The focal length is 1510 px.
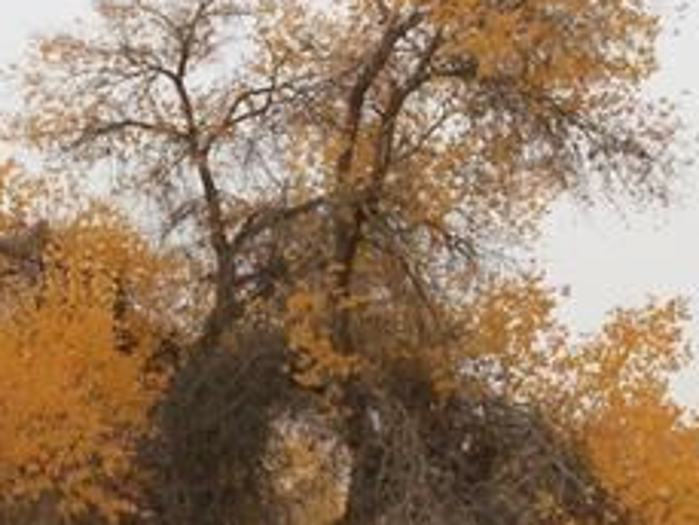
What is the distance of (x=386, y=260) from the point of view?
16875mm

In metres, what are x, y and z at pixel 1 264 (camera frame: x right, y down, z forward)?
(-4.19, 0.01, 18.03)

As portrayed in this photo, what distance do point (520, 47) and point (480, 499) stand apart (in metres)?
4.65

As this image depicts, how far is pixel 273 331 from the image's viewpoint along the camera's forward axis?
16.9m

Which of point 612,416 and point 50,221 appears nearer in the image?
point 612,416

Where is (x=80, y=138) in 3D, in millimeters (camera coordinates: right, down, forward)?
(-3159, -1452, 17748)

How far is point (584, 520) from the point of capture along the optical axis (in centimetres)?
1489

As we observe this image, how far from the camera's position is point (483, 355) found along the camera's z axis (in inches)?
633

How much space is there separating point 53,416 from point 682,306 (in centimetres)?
637

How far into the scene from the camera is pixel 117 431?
1603cm

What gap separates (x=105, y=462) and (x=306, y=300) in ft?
8.77

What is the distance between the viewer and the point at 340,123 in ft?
55.6

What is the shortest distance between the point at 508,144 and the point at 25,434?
20.0ft

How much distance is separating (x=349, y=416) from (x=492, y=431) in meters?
1.53

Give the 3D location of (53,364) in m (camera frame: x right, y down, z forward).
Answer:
(-2.99, 1.03, 15.09)

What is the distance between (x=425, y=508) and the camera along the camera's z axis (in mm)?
14751

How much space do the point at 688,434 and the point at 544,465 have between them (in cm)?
150

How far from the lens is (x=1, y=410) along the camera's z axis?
1506 cm

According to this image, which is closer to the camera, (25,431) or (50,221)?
(25,431)

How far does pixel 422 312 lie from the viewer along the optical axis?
16.7 meters
